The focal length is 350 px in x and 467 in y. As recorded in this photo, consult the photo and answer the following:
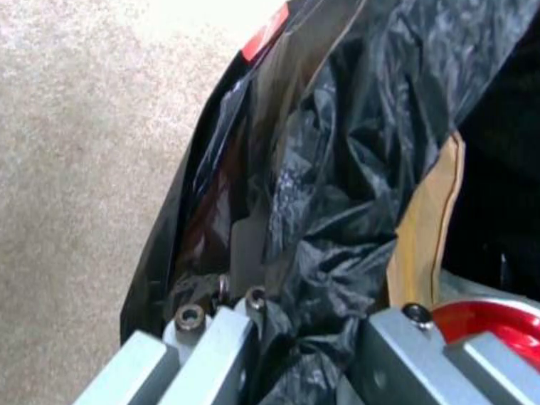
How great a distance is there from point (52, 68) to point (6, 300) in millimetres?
220

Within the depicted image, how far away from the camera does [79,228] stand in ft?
1.167

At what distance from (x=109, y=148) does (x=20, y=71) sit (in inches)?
4.87

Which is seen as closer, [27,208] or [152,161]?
[27,208]

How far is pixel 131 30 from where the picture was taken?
485mm

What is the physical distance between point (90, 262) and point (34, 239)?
2.19 inches

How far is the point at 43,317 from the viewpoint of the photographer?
1.025ft

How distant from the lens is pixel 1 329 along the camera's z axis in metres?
0.295

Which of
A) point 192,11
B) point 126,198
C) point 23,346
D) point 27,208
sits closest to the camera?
point 23,346

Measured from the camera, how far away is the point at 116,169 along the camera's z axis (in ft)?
1.304

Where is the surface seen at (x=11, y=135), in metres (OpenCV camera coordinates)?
(-0.282, -0.055, 0.359)

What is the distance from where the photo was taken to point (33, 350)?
0.984 feet

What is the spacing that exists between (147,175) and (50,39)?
7.30 inches

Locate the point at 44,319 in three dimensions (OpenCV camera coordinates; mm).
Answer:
(-214, 83, 312)

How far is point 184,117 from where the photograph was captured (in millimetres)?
470

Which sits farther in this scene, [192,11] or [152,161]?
[192,11]

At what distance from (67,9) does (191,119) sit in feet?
0.654

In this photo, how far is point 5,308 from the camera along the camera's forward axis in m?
0.301

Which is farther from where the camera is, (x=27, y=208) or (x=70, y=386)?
(x=27, y=208)

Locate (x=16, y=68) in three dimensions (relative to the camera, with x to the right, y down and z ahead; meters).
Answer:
(-0.300, -0.119, 0.389)

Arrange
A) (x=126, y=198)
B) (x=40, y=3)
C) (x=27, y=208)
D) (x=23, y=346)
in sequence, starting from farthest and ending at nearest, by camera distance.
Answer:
1. (x=40, y=3)
2. (x=126, y=198)
3. (x=27, y=208)
4. (x=23, y=346)

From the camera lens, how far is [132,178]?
1.322 feet

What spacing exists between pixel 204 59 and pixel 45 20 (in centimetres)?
21.4
